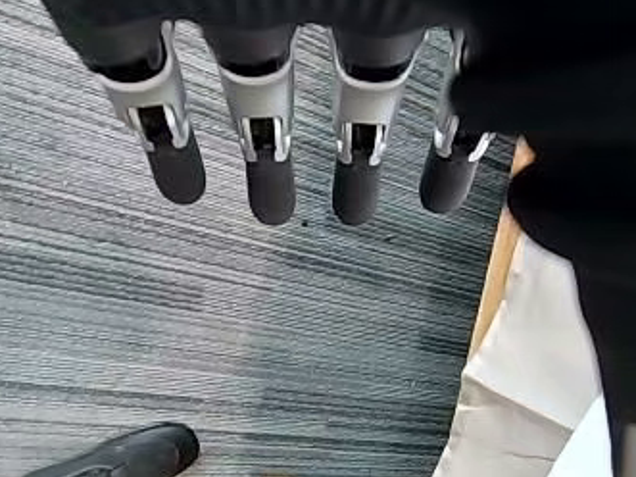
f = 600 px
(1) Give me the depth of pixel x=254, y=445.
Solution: Estimated at 64.6 centimetres.
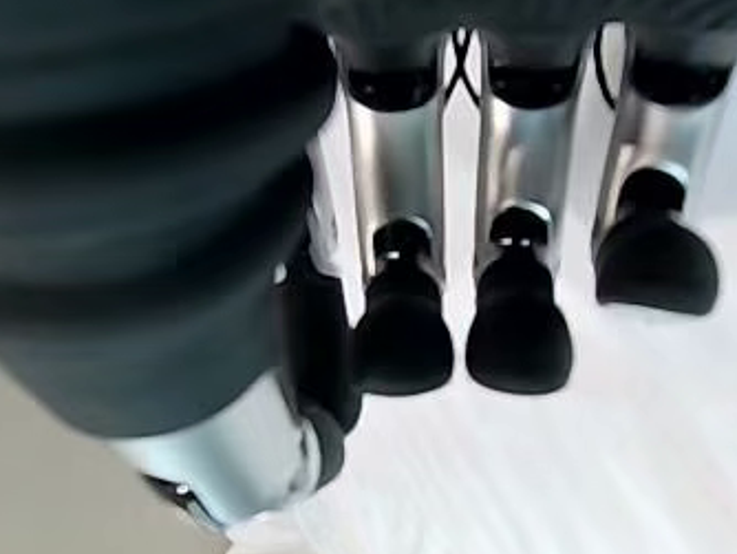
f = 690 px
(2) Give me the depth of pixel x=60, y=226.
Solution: Estimated at 5.9 centimetres.
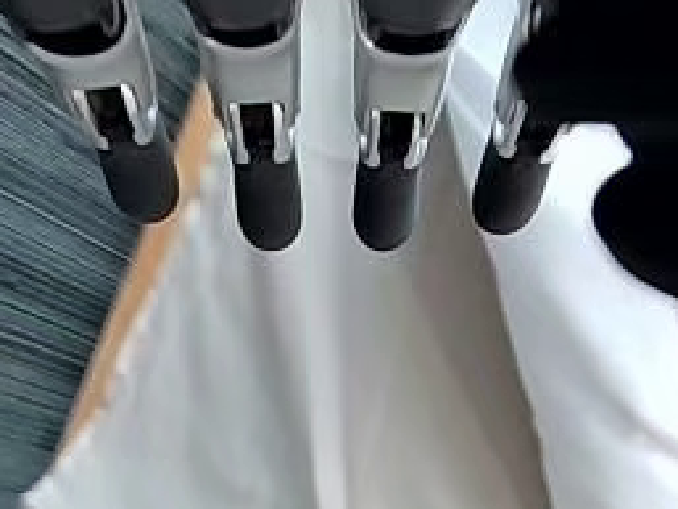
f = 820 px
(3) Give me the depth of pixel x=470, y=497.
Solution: Estimated at 30.9 centimetres.
